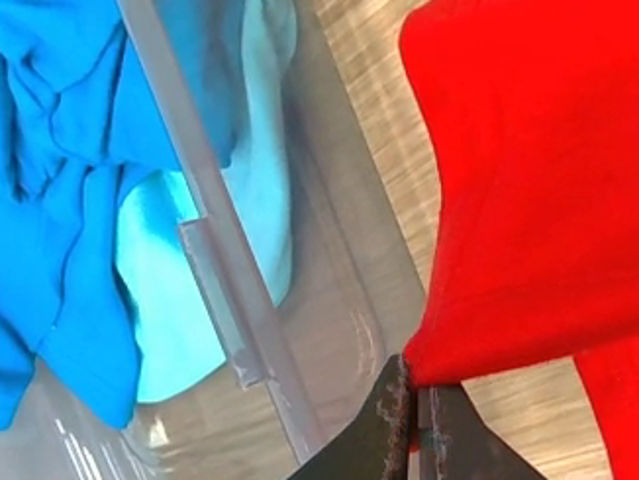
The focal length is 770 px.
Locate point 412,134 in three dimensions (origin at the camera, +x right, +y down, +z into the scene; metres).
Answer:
(0.028, -0.032, 0.233)

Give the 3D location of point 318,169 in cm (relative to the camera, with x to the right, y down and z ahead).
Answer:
(0.0, -2.3, 26.0)

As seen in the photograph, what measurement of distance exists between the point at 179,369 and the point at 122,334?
0.028m

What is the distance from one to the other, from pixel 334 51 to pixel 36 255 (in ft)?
0.522

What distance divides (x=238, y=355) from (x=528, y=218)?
90 mm

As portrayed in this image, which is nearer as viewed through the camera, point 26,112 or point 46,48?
point 46,48

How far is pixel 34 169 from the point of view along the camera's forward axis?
0.309 metres

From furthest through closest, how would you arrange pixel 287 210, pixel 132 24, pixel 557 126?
1. pixel 287 210
2. pixel 557 126
3. pixel 132 24

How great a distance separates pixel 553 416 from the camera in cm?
21.7

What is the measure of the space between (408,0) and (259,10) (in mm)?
44

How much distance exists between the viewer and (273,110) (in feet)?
0.815

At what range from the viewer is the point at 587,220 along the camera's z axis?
0.623ft

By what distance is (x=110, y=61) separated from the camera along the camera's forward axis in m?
0.240

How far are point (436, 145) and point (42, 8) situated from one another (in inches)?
4.96

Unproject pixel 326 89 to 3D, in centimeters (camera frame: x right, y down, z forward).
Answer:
(0.3, -4.8, 24.8)

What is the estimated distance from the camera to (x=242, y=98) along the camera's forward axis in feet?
0.805

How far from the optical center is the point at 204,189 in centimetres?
15.5

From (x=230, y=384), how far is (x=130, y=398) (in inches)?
2.22

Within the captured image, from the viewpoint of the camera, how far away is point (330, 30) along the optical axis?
24.7cm

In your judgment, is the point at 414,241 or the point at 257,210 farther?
the point at 257,210

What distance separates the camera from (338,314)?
271 millimetres

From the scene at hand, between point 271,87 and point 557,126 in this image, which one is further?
point 271,87

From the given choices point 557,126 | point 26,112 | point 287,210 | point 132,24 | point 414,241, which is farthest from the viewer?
point 26,112
